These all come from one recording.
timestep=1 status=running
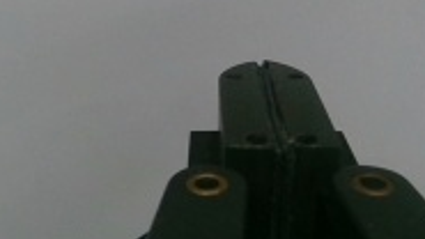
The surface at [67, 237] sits 150 millimetres from the camera.
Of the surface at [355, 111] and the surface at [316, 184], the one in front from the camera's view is the surface at [316, 184].
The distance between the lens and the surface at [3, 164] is 162 millimetres.
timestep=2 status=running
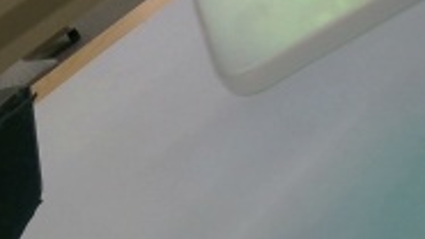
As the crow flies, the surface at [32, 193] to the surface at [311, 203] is 154 millimetres.
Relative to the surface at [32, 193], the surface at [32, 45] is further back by 1349 millimetres.
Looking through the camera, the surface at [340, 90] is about 271 millimetres away.
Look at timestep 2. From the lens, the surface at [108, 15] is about 2138 millimetres away.
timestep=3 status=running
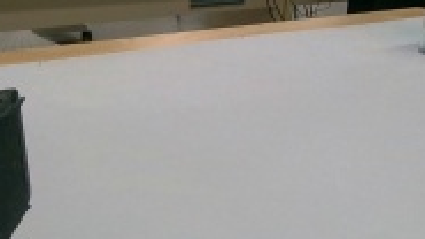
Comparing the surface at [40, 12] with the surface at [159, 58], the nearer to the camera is the surface at [159, 58].
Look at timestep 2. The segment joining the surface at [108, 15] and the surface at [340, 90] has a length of 1987 millimetres.
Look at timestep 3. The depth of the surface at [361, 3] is 1560 millimetres.
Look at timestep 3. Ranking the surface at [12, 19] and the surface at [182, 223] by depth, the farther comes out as the surface at [12, 19].
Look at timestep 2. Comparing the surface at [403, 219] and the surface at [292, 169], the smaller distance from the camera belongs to the surface at [403, 219].
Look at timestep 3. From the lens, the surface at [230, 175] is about 296 millimetres away.
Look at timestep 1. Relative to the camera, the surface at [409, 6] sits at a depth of 189 millimetres.
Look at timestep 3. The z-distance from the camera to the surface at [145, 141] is 327 millimetres.
